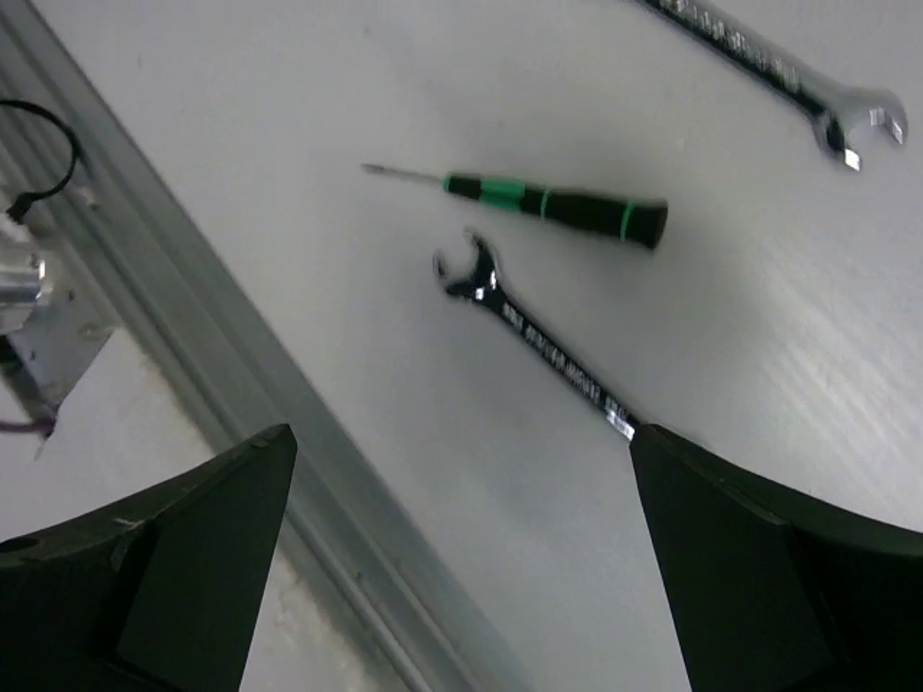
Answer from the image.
In pixel coordinates with the origin at the top-left and y increasing downward, which has the smaller y value: the black-and-green screwdriver at column 629, row 222 or the silver wrench at column 838, row 108?

The silver wrench.

Without any mirroring error, which side of the gripper does the silver wrench at column 838, row 108 show up on in the camera image, right or left?

Right.

Which direction, left or right from the camera's perspective, does the silver wrench at column 838, row 108 travel if someone pushes it directly toward the black-and-green screwdriver at column 629, row 222?

Left.

Which side of the image centre has room free of the black-and-green screwdriver at column 629, row 222, right or left?

Left.

Rejecting the object shown lower in the frame, which of the silver wrench at column 838, row 108 or the black-and-green screwdriver at column 629, row 222 would be chosen?

The silver wrench.

